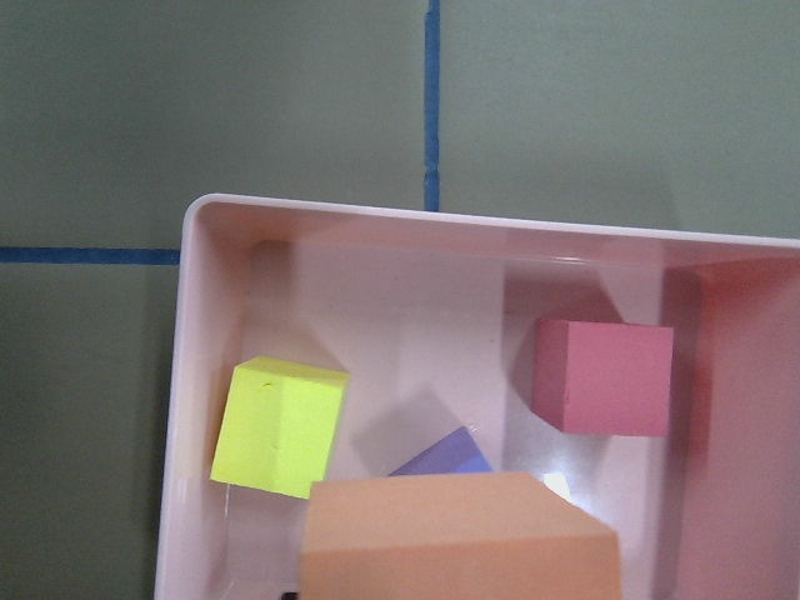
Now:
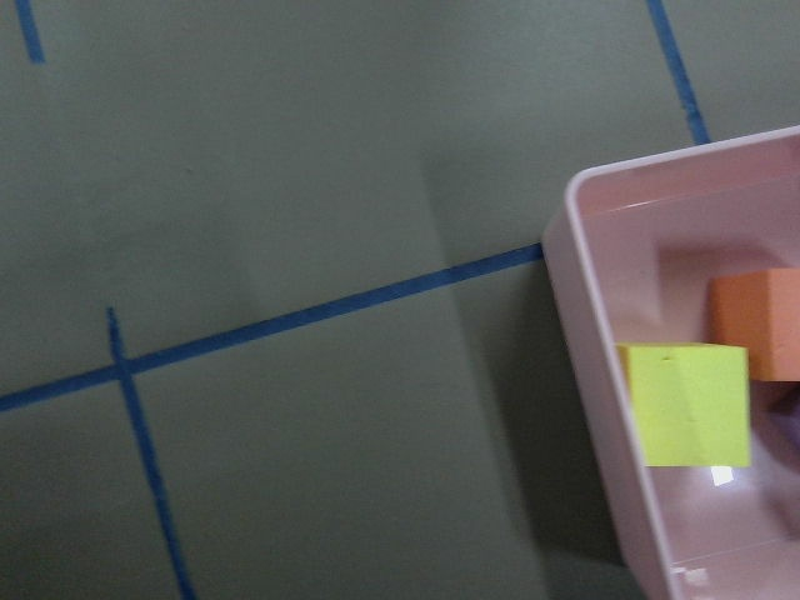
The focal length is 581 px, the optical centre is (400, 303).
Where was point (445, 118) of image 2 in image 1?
[192, 102]
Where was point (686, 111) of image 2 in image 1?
[427, 169]
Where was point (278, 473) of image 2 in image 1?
out of view
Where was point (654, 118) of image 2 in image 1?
[392, 166]
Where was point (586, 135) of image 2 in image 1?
[322, 162]
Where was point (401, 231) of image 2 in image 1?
[115, 199]
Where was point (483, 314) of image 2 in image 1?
[169, 302]
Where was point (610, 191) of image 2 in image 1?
[276, 220]
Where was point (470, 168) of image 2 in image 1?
[201, 158]
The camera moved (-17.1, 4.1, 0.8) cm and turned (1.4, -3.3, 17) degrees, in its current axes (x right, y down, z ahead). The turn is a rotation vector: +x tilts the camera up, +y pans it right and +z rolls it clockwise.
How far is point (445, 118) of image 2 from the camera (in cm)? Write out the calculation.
Match in image 1: (192, 102)
Lens distortion: small
Without the rotation = (192, 102) rotated by (-1.4, 3.3, -17) degrees = (184, 184)
Shift in x = 184 − 445 = -261 px
Pixels from centre = 184 − 400 = -216 px
Depth = (focal length × move right − pixels from centre × move ahead) / shift = (581 × (-17.1) − (-216) × 0.8) / (-261) = (-9935.1 − (-172.8)) / (-261) = -9762.3 / (-261) = 37.4 cm
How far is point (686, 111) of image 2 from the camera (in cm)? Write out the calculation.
Match in image 1: (427, 169)
Lens distortion: small
Without the rotation = (427, 169) rotated by (-1.4, 3.3, -17) degrees = (422, 176)
Shift in x = 422 − 686 = -264 px
Pixels from centre = 422 − 400 = 22 px
Depth = (focal length × move right − pixels from centre × move ahead) / shift = (581 × (-17.1) − 22 × 0.8) / (-264) = (-9935.1 − 17.6) / (-264) = -9952.7 / (-264) = 37.7 cm
